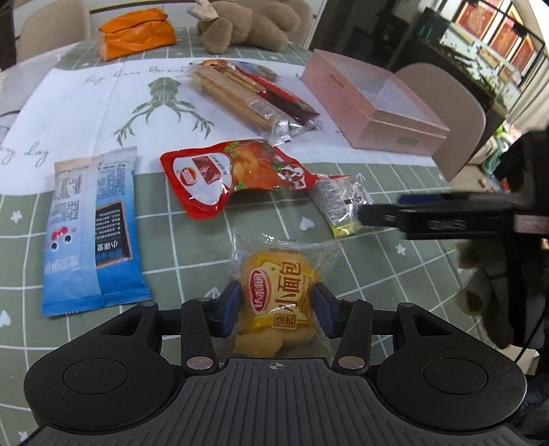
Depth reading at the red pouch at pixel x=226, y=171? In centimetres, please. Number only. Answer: 21.2
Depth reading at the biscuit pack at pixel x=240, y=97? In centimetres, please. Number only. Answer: 27.1
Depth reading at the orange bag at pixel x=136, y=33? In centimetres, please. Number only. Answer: 32.1
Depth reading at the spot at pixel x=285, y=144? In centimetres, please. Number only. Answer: 28.7
